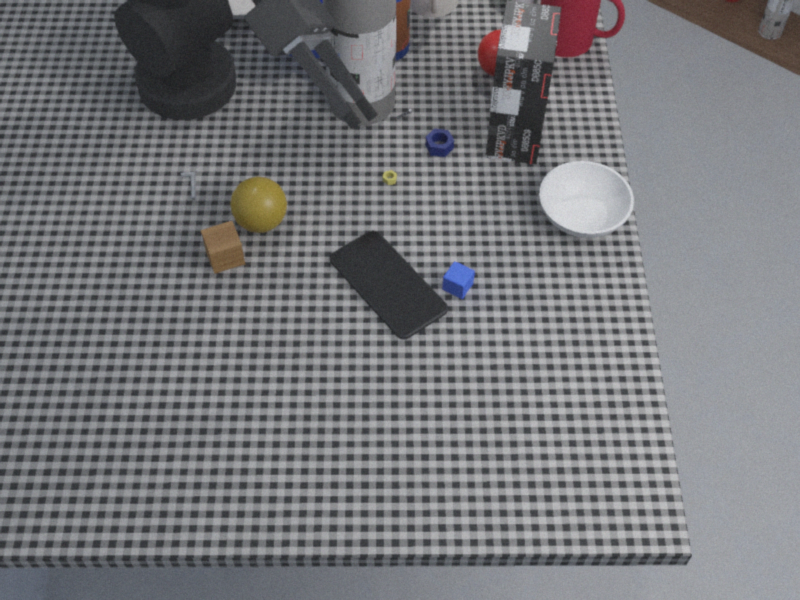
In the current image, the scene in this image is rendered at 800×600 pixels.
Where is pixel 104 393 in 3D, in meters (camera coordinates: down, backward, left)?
(0.102, -1.181, 0.322)

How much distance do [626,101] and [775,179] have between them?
1.185 ft

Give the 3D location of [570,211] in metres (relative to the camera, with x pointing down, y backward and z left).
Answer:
(-0.108, -1.327, -0.209)

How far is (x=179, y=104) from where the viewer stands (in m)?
1.384

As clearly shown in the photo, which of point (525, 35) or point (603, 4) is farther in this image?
point (603, 4)

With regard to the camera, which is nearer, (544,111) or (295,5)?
(295,5)

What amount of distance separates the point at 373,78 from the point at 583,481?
55.9 centimetres

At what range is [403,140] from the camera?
4.579 feet

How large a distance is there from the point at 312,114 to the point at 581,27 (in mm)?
377

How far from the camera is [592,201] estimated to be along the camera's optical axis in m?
1.336

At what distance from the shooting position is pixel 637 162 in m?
2.281

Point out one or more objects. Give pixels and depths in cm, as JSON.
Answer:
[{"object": "nut", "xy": [439, 137], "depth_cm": 138.9}, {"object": "mug", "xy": [581, 25], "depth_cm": 144.0}]

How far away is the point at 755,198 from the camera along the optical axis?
222.9 cm

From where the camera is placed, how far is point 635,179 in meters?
2.255

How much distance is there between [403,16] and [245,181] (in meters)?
0.333

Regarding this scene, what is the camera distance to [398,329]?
1222mm

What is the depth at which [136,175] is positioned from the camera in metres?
1.358

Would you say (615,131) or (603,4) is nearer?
(615,131)
